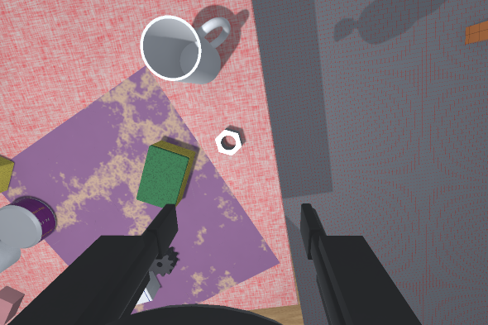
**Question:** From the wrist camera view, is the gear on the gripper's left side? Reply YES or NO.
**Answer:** YES.

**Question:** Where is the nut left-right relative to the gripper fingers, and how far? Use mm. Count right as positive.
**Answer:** -45

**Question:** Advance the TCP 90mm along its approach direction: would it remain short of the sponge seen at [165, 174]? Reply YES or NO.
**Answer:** YES.

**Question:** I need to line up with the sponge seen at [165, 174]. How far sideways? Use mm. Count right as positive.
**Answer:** -140

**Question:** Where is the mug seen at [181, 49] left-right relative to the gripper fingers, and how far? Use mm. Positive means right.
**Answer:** -109

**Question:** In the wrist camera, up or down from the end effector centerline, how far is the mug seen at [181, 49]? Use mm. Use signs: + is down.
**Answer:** -119

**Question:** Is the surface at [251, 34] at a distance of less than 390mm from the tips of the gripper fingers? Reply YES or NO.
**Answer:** YES.

